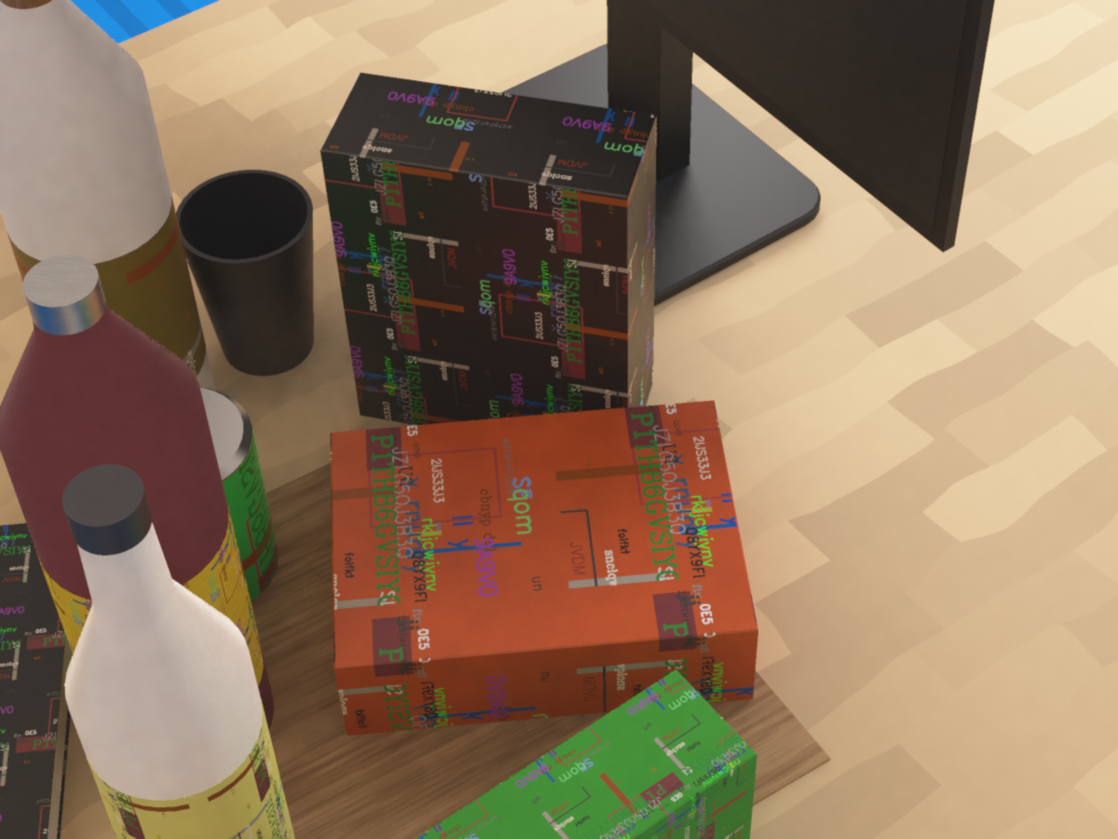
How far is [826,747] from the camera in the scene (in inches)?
39.74

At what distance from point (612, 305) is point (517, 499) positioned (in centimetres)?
11.3

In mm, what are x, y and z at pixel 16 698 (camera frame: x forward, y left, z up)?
(1012, 275, -141)

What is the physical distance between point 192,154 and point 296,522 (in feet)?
1.089

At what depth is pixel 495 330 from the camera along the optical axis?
42.66 inches

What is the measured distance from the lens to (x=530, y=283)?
1050 mm

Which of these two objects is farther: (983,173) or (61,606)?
(983,173)

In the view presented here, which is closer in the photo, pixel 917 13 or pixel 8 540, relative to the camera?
pixel 917 13

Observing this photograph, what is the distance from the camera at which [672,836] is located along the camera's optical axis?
0.910 metres

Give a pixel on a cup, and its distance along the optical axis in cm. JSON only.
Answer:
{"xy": [262, 288], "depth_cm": 112.7}

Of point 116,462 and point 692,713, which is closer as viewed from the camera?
point 116,462

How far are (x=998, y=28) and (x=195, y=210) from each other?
591 mm

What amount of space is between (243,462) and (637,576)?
0.677ft

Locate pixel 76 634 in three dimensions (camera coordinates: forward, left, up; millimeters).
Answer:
(920, 222, -99)

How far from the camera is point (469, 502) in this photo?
1.041 metres

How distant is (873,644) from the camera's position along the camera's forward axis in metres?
1.050

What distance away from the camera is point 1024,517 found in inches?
43.48

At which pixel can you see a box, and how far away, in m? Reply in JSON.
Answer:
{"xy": [535, 567], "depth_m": 1.012}

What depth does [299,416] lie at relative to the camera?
1.169 metres
